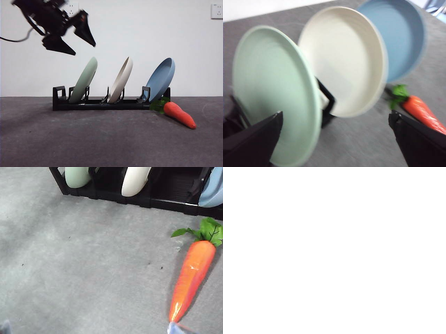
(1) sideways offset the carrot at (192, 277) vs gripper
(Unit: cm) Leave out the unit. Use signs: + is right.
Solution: 15.2
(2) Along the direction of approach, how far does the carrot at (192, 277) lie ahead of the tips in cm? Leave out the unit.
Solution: 21.1
